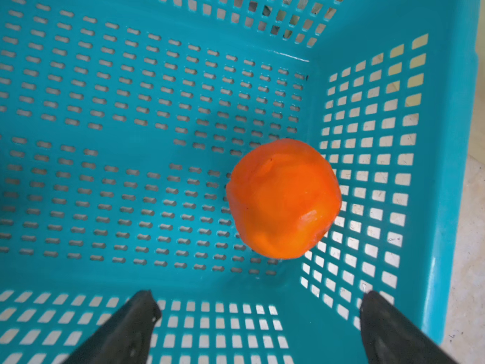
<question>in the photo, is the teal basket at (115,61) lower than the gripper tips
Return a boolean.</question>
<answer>false</answer>
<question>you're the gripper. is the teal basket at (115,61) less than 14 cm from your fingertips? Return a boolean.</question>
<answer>false</answer>
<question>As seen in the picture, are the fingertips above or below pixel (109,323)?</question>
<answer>above</answer>
